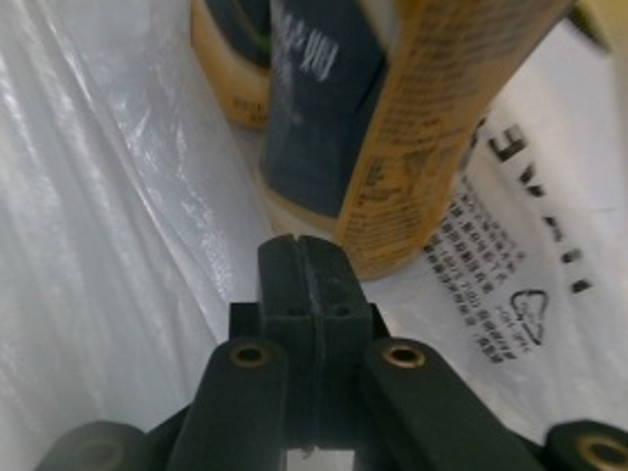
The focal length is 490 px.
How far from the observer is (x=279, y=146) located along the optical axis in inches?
4.73

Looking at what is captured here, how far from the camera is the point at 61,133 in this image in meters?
0.162

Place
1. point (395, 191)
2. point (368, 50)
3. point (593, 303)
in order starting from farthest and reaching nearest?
point (593, 303), point (395, 191), point (368, 50)

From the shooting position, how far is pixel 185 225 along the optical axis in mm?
157

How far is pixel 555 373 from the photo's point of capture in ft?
0.498

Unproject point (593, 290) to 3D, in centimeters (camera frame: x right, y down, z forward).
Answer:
(8.7, 1.7, 16.5)

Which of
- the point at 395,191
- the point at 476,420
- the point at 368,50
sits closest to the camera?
the point at 476,420

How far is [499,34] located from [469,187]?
0.099 m

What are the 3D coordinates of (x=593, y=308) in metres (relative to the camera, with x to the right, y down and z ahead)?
(0.086, 0.023, 0.163)

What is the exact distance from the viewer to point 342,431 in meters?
0.080

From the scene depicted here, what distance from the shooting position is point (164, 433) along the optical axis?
6.0 cm

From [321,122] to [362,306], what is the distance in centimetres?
4.1

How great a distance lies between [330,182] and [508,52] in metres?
0.045

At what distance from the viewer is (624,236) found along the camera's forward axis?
175 millimetres

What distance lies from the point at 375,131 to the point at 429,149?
14 mm

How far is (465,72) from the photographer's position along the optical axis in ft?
0.281

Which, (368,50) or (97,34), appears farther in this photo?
(97,34)

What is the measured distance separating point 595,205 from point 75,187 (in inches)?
6.94

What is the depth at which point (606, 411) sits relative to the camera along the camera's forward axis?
14.9cm

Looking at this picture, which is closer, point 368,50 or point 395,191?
point 368,50

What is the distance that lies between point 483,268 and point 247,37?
0.334 feet

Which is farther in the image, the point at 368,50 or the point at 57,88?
the point at 57,88

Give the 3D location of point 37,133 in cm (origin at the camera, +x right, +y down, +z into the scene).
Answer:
(-9.8, -3.6, 16.1)
